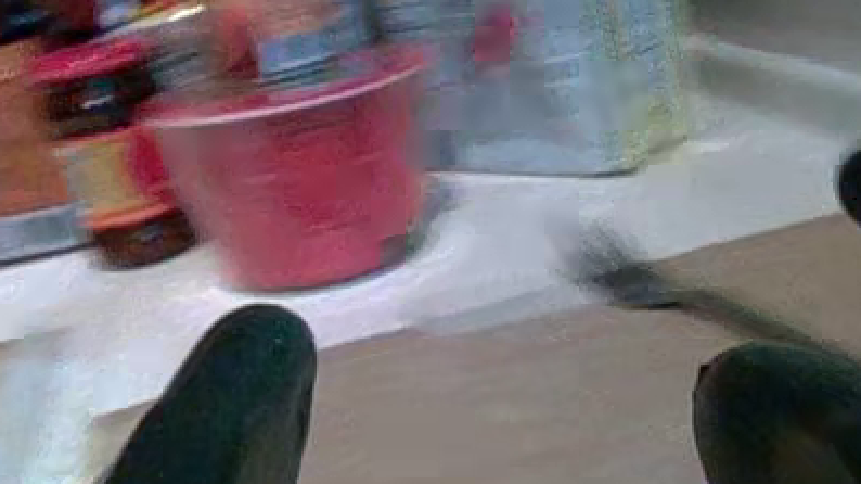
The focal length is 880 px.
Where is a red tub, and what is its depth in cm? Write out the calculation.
Pixel: (302, 179)
Edges: (182, 204), (417, 152)
Apparent size = √((417 - 182)² + (204 - 152)²) = 241 px
Real size ≈ 10.6 cm
Depth = focal length × real size / apparent size = 880 × 10.6 / 241 = 38.7 cm
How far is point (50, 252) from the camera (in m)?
0.487
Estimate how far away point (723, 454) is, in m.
0.098
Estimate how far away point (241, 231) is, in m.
0.375
